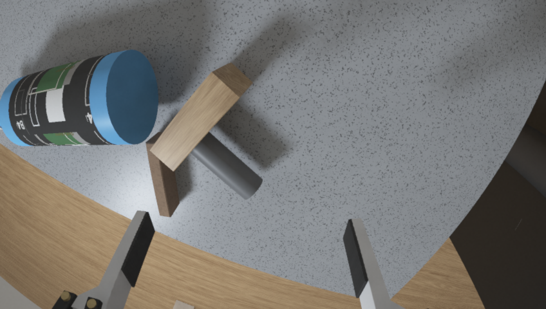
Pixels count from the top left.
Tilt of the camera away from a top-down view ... 26°
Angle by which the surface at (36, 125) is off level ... 9°
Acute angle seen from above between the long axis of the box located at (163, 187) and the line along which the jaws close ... 90°
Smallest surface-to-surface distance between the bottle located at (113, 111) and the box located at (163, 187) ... 0.7 centimetres
